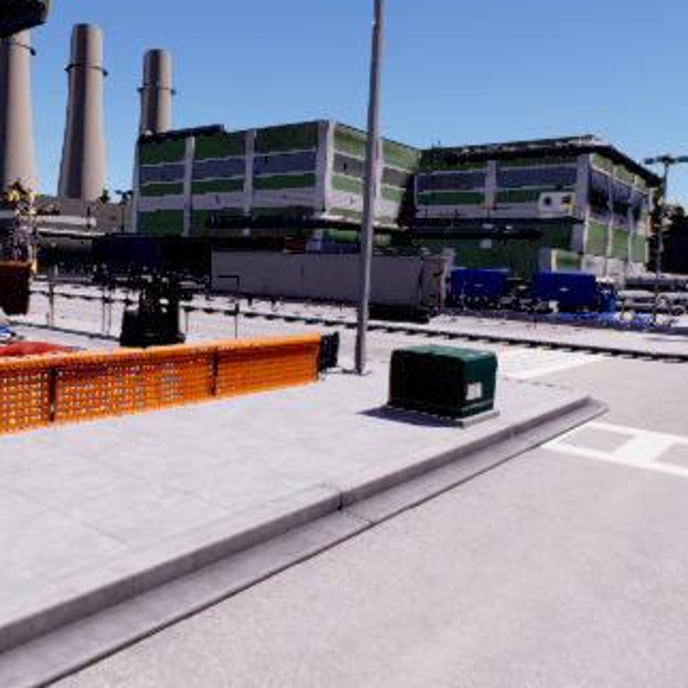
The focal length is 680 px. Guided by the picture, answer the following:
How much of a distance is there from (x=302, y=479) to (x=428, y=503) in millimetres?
1523

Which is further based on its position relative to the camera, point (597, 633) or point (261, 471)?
point (261, 471)

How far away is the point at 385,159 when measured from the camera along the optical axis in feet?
212

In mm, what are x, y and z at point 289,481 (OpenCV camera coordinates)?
(-654, 1515, 7701)

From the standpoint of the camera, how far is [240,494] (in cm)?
713

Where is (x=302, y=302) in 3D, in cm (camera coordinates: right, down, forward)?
(-317, -306, 4790)

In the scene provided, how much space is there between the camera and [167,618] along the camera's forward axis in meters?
4.93

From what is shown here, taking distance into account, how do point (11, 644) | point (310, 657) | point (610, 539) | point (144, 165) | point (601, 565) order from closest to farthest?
point (11, 644) → point (310, 657) → point (601, 565) → point (610, 539) → point (144, 165)

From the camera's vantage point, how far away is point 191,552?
5.62 meters

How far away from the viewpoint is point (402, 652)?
4973 millimetres

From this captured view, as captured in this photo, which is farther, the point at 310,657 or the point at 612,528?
the point at 612,528

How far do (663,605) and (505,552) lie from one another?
1.35 metres

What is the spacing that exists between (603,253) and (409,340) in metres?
46.3

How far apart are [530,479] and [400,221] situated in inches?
2349

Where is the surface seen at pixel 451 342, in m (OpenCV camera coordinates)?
(4.13, -0.14, 28.36)

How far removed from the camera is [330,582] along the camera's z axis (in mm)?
5939

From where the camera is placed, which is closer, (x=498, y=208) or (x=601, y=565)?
(x=601, y=565)

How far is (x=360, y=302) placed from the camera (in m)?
16.2

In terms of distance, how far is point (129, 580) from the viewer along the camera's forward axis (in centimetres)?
508

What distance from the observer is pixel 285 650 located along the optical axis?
4819 mm

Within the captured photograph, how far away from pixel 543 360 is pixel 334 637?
20242 millimetres

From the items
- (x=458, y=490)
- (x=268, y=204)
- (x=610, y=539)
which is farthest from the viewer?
(x=268, y=204)

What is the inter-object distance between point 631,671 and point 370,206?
1221cm
